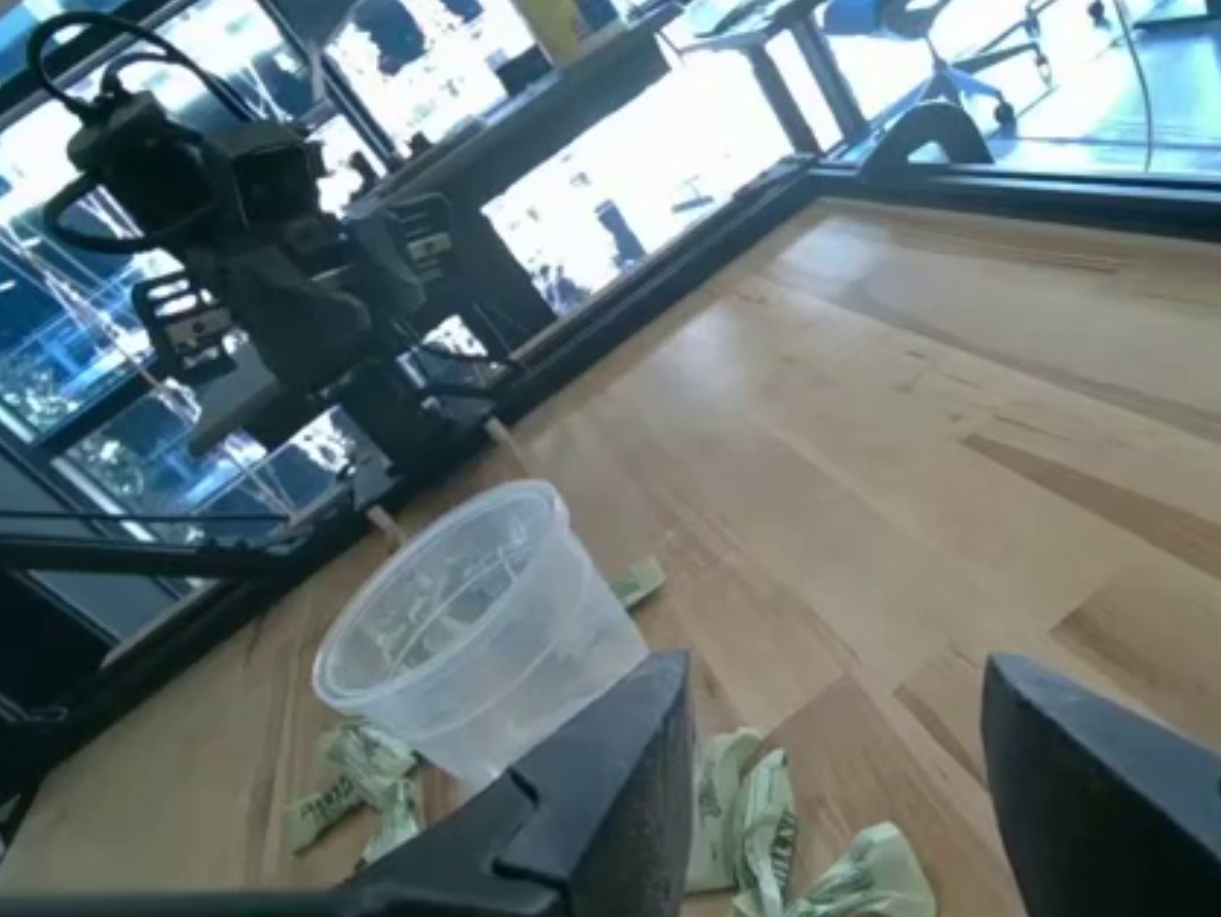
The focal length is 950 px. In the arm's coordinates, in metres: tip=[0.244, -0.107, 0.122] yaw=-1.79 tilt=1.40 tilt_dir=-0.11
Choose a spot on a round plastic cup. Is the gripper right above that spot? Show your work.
Round plastic cup: pixel (483, 638)
Going straight down, the gripper lands: below the image
Offset right in the image ≈ -0.133 m
Offset up in the image ≈ 0.141 m
Image right, in the arm's axes = (cos(yaw), sin(yaw)) = (cos(-1.79), sin(-1.79)) = (-0.217, -0.976)
Image up, in the arm's axes = (-sin(yaw), cos(yaw)) = (0.976, -0.217)
Move = offset right × image right + offset up × image up = -0.133 × (-0.217, -0.976) + 0.141 × (0.976, -0.217) = (0.166, 0.099) m
Goal = tip + move = (0.244, -0.107) + (0.166, 0.099) = (0.410, -0.008) m
Distance to move = √(0.166² + 0.099²) = 0.193 m
Lined up (within 0.02 m)? 0.193 ≥ 0.02, so no
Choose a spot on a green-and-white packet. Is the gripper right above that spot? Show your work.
Green-and-white packet: pixel (871, 883)
Going straight down, the gripper lands: below the image
Offset right in the image ≈ -0.050 m
Offset up in the image ≈ 0.074 m
Image right, in the arm's axes = (cos(yaw), sin(yaw)) = (cos(-1.79), sin(-1.79)) = (-0.217, -0.976)
Image up, in the arm's axes = (-sin(yaw), cos(yaw)) = (0.976, -0.217)
Move = offset right × image right + offset up × image up = -0.050 × (-0.217, -0.976) + 0.074 × (0.976, -0.217) = (0.083, 0.033) m
Goal = tip + move = (0.244, -0.107) + (0.083, 0.033) = (0.327, -0.074) m
Distance to move = √(0.083² + 0.033²) = 0.089 m
Lined up (within 0.02 m)? 0.089 ≥ 0.02, so no
